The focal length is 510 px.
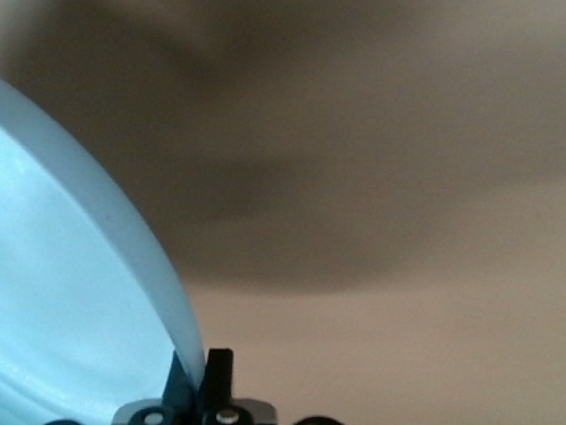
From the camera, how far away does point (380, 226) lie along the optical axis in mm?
252

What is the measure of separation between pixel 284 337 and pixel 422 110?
173 mm

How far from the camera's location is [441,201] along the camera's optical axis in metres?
0.23

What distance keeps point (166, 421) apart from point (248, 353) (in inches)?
9.01

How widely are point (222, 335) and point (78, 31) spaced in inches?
8.12

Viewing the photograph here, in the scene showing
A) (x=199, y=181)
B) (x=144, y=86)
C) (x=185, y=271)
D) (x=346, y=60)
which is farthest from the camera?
(x=185, y=271)

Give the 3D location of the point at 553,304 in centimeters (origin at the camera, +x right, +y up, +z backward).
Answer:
(13.0, -4.4, -26.1)

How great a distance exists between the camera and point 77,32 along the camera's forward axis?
215 mm

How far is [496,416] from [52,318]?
0.889 feet

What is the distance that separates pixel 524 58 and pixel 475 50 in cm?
1.7

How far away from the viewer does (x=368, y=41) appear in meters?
0.19

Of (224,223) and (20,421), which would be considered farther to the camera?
(224,223)

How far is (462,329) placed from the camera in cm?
28.6

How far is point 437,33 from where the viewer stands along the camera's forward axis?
188mm

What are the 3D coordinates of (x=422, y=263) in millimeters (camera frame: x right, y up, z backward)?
(69, -25, -262)

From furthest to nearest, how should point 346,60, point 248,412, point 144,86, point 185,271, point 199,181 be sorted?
point 185,271, point 199,181, point 144,86, point 346,60, point 248,412

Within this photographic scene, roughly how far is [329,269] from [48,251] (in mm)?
151

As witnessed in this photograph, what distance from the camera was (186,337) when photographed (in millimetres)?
136

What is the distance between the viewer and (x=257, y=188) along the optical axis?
251 mm

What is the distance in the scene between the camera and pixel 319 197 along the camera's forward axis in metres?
0.25

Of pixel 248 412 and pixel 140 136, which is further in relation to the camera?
pixel 140 136

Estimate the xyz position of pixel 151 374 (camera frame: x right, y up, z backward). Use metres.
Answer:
(-0.048, -0.058, -0.183)
